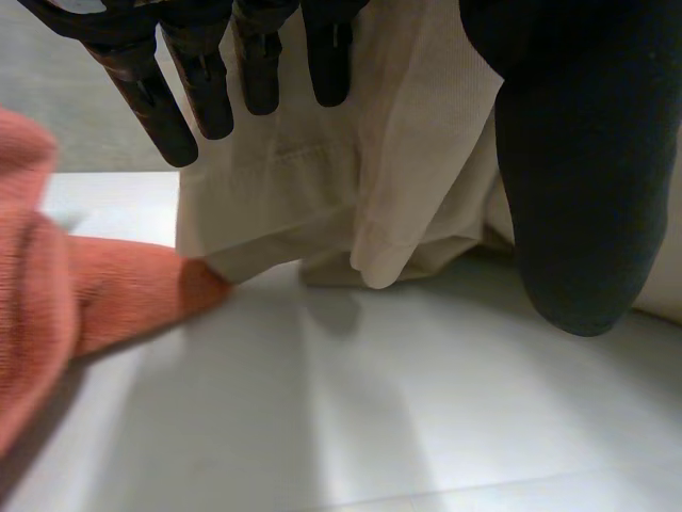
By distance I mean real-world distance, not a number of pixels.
Operator: How far is the spot at pixel (456, 267) located from the spot at pixel (192, 291)?
Robot: 18.8 centimeters
Operator: How far is the spot at pixel (142, 257) located from the spot at pixel (550, 431)?
Robot: 23.5 centimeters
Operator: How far is the spot at pixel (492, 424) located from the spot at pixel (150, 427)?
Robot: 15.8 centimeters
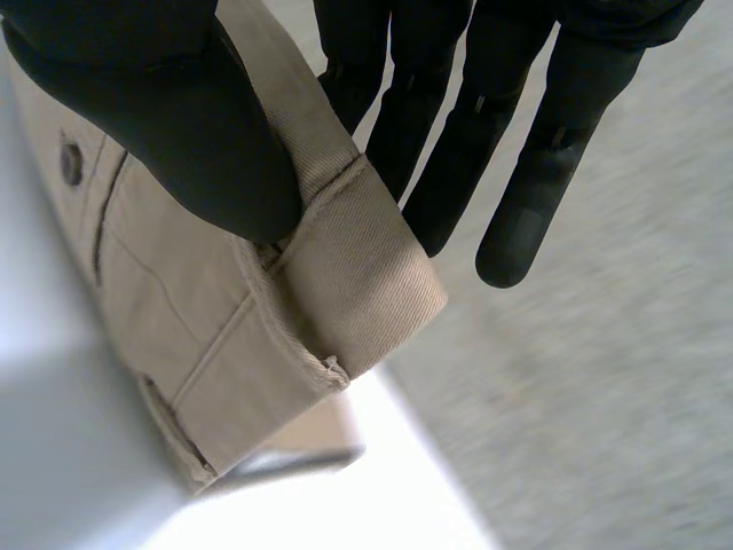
Operator: How far is the spot at pixel (671, 135) located from the spot at pixel (709, 243)?
Robot: 12.6 centimeters
Operator: How far is the spot at pixel (559, 283) located from the spot at pixel (728, 387)?
Robot: 20.9 centimeters
Operator: How far is the spot at pixel (702, 24) located from the spot at pixel (682, 526)?
Robot: 55.9 centimeters
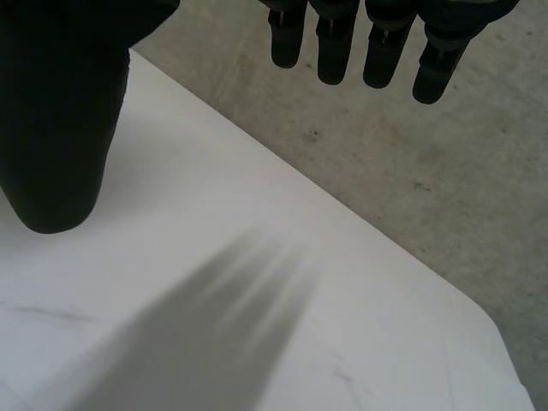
Operator: How far is the spot at pixel (119, 339) located from the spot at pixel (55, 249)?
Robot: 8.0 centimeters
Operator: How far is the spot at pixel (145, 223) located from the spot at pixel (483, 88)?
Robot: 52.1 centimeters
Operator: How far is the spot at pixel (191, 294) located from the spot at pixel (402, 209)?
Robot: 45.5 centimeters
